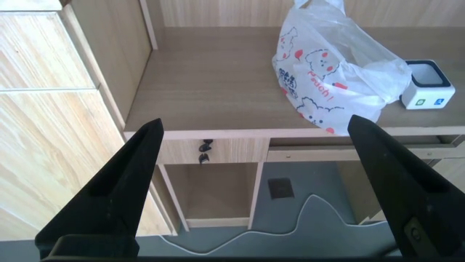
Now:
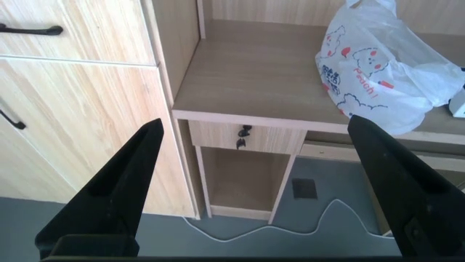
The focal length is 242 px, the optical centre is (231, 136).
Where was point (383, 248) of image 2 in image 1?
[360, 237]
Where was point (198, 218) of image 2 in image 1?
[175, 234]
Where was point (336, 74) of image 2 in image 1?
[292, 78]
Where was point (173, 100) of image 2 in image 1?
[124, 121]
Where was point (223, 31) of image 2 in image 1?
[176, 40]
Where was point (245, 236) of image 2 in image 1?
[226, 245]
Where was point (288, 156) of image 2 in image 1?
[256, 163]
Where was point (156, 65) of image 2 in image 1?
[96, 87]
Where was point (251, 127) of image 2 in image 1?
[212, 141]
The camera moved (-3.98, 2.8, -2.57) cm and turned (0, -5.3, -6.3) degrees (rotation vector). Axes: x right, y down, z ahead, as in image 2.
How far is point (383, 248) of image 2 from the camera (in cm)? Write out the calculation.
Same point in image 1: (360, 237)
Lens distortion: small
With the camera's turn undone = (360, 237) rotated by (0, 5.3, 6.3) degrees = (377, 258)
Shift in y = 258 − 248 = 10 px
Pixels from centre = 258 − 136 = 122 px
Depth = (focal length × move down − pixels from centre × move ahead) / shift = (242 × 2.8 − 122 × (-2.57)) / 10 = (677.6 − (-313.54)) / 10 = 991.14 / 10 = 99.1 cm
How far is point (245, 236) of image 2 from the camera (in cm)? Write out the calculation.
Same point in image 1: (226, 245)
Lens distortion: small
With the camera's turn undone = (226, 245) rotated by (0, 5.3, 6.3) degrees = (236, 245)
Shift in x = 236 − 245 = -9 px, too small to triangulate
Estimated depth ≈ 102.4 cm
